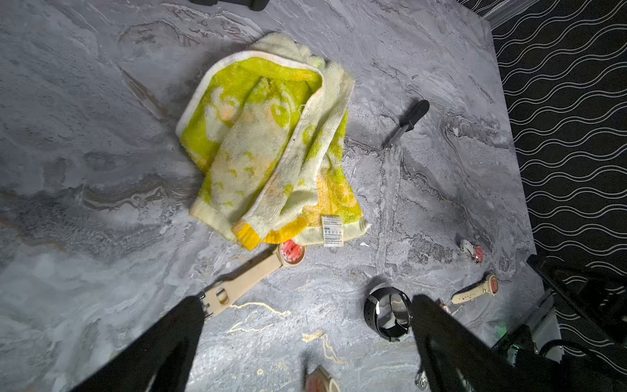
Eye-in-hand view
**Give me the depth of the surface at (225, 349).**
About 0.202 m

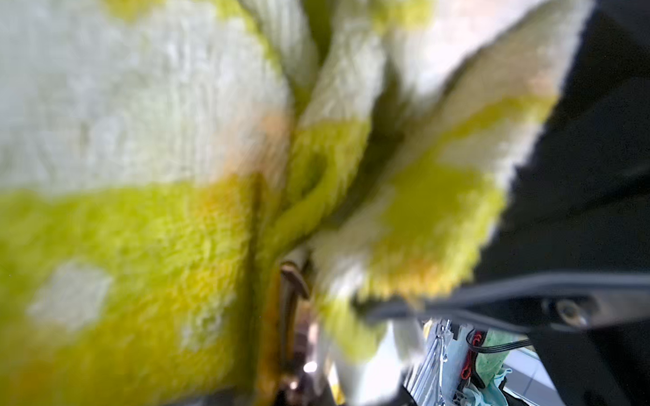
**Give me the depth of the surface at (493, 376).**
About 0.768 m

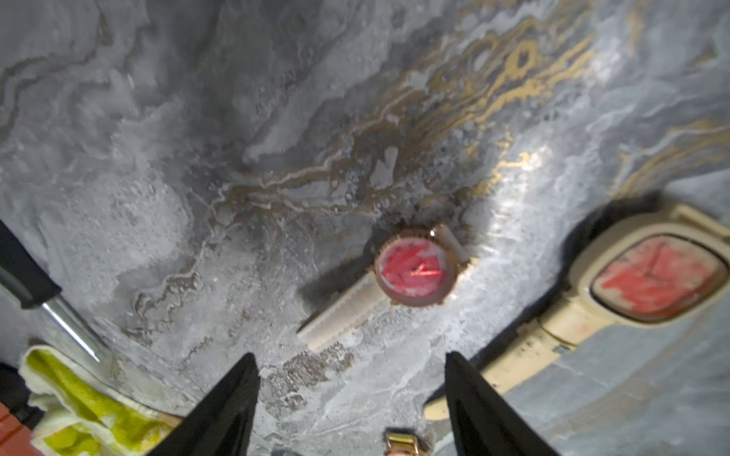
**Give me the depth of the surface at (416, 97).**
About 0.085 m

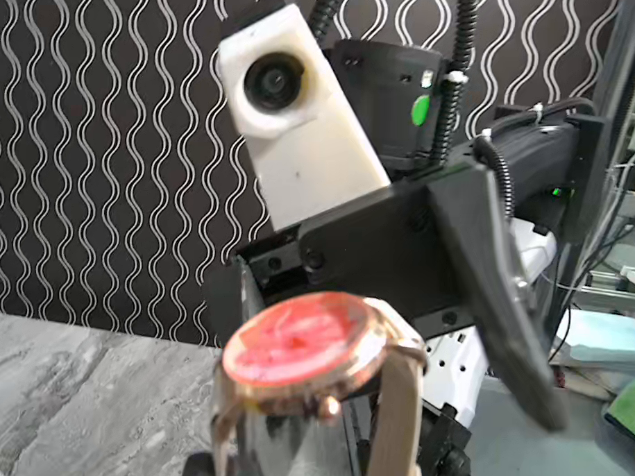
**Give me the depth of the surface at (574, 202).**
About 0.487 m

